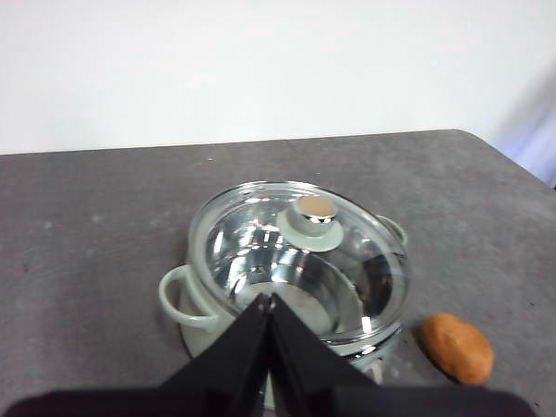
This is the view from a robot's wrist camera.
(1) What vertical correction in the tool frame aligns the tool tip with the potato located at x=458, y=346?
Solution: 23.9 cm down
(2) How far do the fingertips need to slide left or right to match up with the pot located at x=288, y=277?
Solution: 2.9 cm to the right
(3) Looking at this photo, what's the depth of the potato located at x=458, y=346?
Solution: 49.8 cm
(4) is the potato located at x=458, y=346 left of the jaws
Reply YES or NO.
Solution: NO
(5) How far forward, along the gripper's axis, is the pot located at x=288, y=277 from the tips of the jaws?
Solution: 38.9 cm
